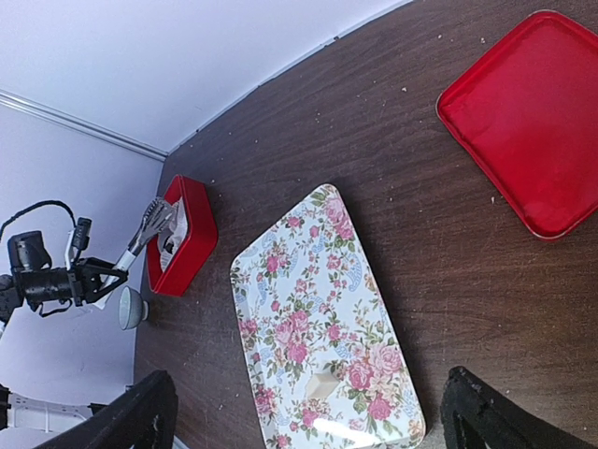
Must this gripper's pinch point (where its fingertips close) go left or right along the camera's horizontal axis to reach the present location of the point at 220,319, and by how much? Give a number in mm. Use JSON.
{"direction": "left", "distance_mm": 135}

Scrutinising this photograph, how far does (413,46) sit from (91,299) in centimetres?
62.3

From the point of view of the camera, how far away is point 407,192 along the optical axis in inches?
11.99

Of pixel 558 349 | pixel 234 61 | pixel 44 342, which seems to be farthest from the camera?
pixel 44 342

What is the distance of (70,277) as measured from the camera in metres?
0.421

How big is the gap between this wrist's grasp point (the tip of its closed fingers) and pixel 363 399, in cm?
22.3

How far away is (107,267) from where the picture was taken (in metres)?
0.479

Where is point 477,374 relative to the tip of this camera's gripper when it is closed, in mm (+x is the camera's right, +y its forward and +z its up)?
(140, 119, -69)

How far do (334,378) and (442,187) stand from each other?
220 mm

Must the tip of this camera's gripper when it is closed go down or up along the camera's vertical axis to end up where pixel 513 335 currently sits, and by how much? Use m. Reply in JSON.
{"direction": "down", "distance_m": 0.034}

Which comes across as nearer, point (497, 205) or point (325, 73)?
point (497, 205)

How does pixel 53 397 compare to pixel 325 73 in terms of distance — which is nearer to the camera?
pixel 325 73

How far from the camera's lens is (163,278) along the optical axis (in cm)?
54.4

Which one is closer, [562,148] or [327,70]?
[562,148]

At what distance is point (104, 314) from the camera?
29.10 inches

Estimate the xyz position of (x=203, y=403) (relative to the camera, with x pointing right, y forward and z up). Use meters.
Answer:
(-0.171, 0.461, -0.307)

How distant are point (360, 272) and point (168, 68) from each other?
1.884ft

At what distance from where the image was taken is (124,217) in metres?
0.823

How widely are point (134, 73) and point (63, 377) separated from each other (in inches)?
31.54

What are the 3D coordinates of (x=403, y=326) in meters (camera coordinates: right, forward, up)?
(0.091, 0.271, -0.096)

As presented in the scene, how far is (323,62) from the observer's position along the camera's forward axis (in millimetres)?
460

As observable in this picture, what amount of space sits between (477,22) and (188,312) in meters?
0.647

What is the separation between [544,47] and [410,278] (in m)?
0.274

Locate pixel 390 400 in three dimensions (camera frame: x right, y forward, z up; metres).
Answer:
(0.080, 0.254, -0.164)

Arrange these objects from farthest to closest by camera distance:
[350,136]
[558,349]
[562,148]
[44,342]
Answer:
[44,342] > [350,136] > [562,148] > [558,349]

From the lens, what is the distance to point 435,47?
31.6cm

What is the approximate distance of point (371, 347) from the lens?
285mm
